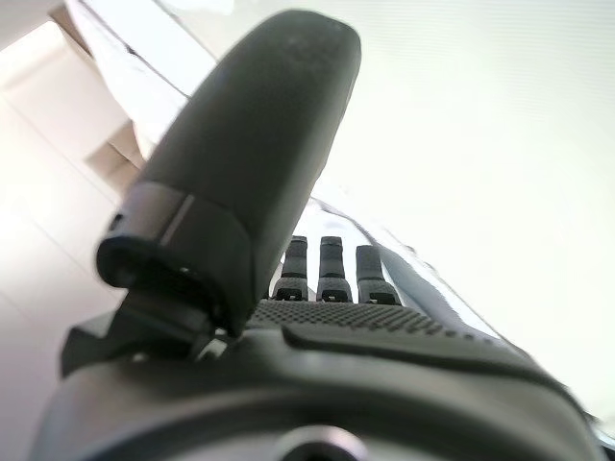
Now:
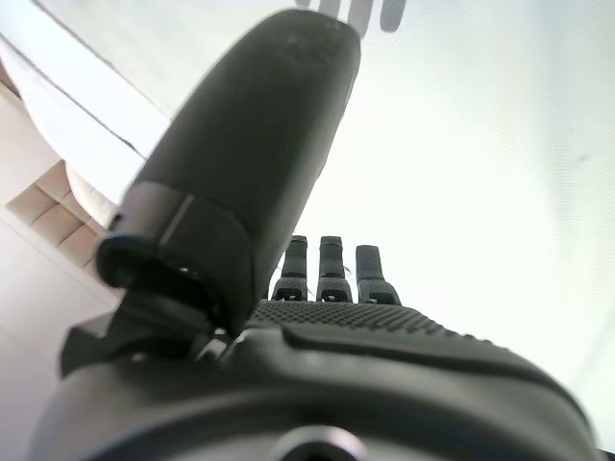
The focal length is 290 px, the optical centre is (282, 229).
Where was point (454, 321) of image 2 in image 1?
[526, 321]
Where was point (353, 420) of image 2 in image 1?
on the gripper
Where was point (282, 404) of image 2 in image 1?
on the gripper
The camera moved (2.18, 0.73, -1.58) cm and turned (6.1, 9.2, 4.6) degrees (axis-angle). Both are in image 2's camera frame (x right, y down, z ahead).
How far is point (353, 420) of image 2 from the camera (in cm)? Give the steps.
Same point in image 1: it moves with the camera, so can't triangulate
Depth by eye ≈ 4.2 cm
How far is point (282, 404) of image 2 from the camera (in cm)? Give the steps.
Same point in image 1: it moves with the camera, so can't triangulate
Depth by eye ≈ 4.2 cm
